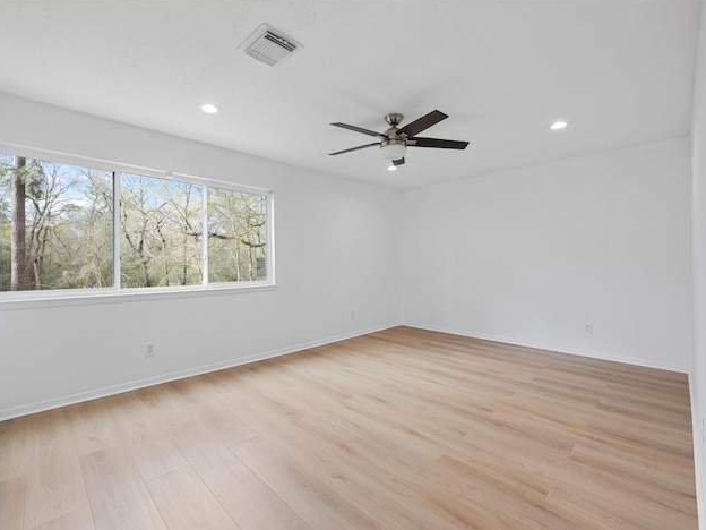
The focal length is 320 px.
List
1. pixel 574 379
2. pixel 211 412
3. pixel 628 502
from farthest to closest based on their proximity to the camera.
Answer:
pixel 574 379 > pixel 211 412 > pixel 628 502

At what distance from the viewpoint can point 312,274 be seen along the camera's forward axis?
4.58 m

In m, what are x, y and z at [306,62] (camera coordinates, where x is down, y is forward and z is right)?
(-1.30, 2.07, -0.30)

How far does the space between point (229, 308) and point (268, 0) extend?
2966 mm

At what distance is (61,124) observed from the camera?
2.69 meters

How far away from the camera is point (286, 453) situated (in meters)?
2.05

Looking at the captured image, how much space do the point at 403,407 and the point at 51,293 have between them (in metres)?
3.14

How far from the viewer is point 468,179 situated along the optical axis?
510cm

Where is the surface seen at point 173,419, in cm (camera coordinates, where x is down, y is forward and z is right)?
(120, 247, -139)

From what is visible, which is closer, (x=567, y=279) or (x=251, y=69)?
(x=251, y=69)

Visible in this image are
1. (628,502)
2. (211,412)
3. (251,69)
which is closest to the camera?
(628,502)

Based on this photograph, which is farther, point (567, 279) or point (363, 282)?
point (363, 282)

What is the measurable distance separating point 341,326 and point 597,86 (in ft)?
13.0

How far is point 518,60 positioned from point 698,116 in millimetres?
1206

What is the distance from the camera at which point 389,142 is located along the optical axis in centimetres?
270

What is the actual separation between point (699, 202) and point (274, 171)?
12.8 feet

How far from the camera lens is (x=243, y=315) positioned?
383cm

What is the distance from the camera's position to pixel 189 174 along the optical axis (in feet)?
11.3

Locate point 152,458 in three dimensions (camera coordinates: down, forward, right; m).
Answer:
(1.20, 1.99, -1.26)

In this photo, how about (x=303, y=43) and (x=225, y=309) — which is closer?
(x=303, y=43)

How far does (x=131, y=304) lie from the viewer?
3.03 m

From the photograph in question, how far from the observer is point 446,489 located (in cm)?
173

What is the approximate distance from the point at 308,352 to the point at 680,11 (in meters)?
4.24
